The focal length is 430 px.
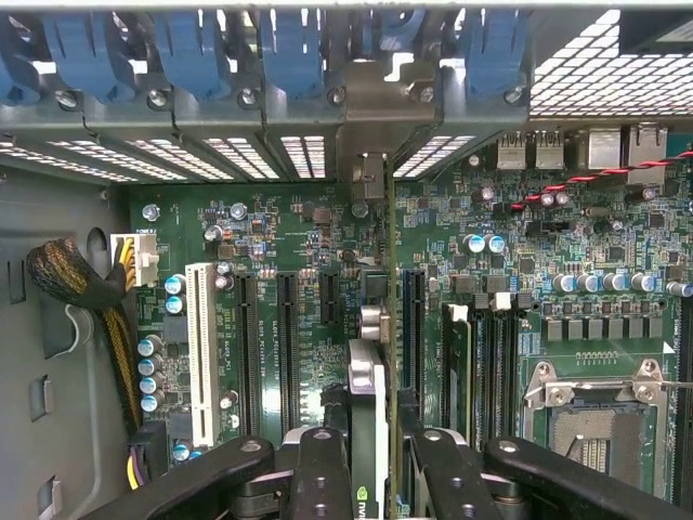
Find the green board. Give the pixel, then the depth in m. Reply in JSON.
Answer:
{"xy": [606, 250], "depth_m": 0.211}

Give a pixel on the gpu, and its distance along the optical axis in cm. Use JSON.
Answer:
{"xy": [369, 379], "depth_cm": 12.5}

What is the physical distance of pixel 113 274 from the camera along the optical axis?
161 mm

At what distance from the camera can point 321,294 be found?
8.07 inches

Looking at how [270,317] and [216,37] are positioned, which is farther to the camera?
[270,317]

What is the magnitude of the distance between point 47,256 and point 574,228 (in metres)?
0.221

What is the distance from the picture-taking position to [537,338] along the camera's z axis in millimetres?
213

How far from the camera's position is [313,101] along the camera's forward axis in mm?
96

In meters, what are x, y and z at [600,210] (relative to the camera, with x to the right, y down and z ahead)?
(0.126, -0.027, 0.209)

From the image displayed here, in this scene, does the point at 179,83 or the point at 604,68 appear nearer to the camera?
the point at 179,83

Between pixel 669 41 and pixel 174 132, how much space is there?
103 millimetres

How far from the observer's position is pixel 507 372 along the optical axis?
0.212 meters

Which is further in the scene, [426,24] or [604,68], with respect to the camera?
[604,68]

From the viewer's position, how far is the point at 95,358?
184 millimetres

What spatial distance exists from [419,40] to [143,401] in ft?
0.634

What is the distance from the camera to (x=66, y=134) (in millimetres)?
101

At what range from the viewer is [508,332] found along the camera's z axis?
209 millimetres

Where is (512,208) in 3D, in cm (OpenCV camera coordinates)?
(7.4, -2.5, 18.9)

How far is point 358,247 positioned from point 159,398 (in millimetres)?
121
